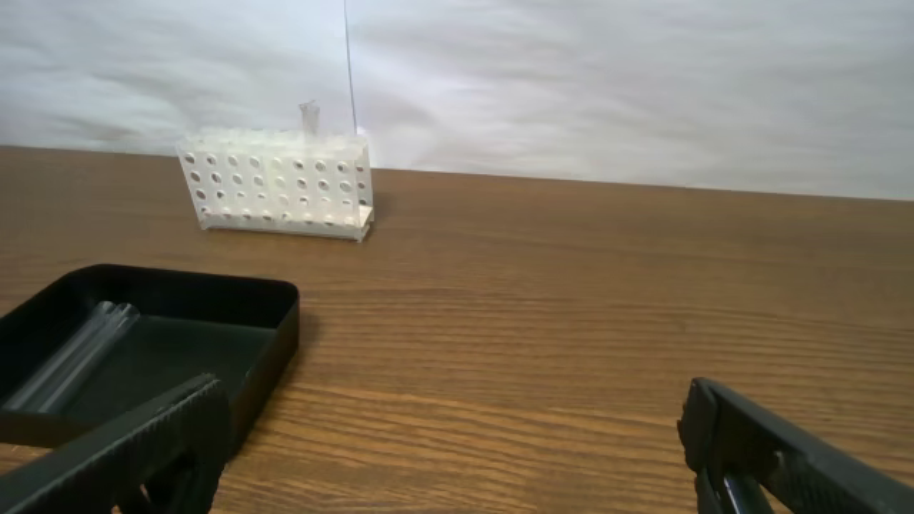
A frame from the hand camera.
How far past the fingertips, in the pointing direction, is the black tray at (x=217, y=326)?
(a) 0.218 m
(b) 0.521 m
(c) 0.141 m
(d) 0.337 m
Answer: a
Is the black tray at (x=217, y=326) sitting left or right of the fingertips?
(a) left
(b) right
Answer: a
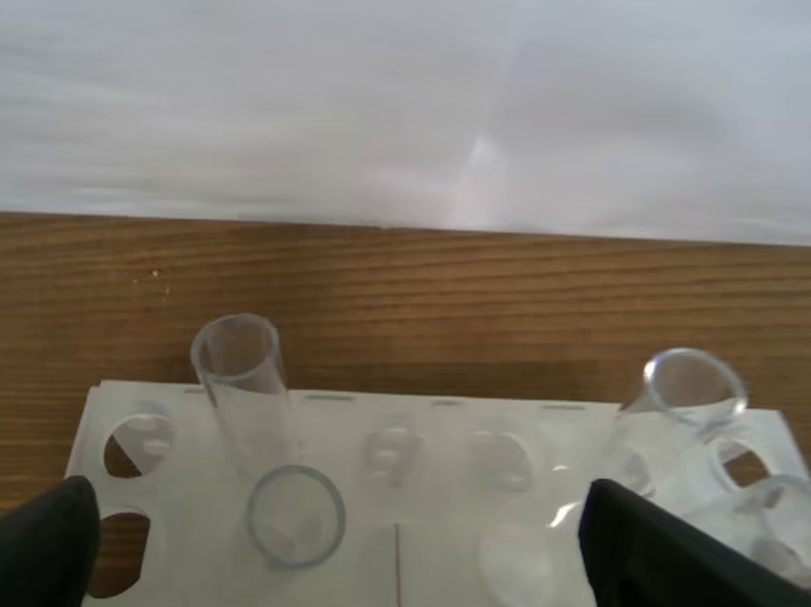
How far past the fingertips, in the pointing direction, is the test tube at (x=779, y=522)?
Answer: 0.031 m
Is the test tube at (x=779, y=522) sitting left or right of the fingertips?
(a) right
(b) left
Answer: a
